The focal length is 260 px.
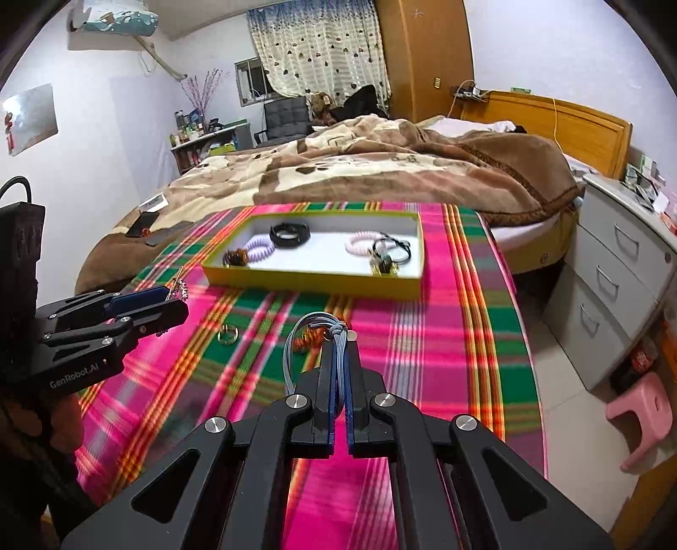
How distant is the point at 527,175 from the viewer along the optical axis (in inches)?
24.06

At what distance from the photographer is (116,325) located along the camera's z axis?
0.111m

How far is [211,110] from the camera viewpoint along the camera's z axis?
2102 millimetres

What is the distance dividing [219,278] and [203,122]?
276.3 centimetres

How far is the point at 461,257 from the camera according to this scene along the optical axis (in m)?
0.320

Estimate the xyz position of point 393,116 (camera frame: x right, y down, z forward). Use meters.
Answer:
(0.564, -1.668, 2.161)

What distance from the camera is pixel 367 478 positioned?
14.2 centimetres

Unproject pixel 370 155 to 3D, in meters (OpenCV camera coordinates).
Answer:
(0.144, -0.547, 1.006)

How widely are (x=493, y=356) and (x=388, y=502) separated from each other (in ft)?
0.506

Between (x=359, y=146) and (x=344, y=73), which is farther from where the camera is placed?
(x=344, y=73)

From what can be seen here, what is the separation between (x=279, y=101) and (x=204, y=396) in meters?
2.747

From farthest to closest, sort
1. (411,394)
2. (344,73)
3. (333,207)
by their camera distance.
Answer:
1. (344,73)
2. (333,207)
3. (411,394)

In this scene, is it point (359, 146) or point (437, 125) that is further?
point (437, 125)

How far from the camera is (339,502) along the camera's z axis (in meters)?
0.129

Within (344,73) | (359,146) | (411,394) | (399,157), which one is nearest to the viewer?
(411,394)

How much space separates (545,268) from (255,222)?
1.011 m

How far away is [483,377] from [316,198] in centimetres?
63.4

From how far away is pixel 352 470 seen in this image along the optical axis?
0.485 ft

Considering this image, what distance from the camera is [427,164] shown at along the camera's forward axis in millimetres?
880

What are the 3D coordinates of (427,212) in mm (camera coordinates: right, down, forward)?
(161, -127, 431)

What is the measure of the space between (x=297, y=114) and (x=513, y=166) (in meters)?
2.204

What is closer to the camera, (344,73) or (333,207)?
(333,207)

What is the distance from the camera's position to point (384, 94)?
208.7 cm
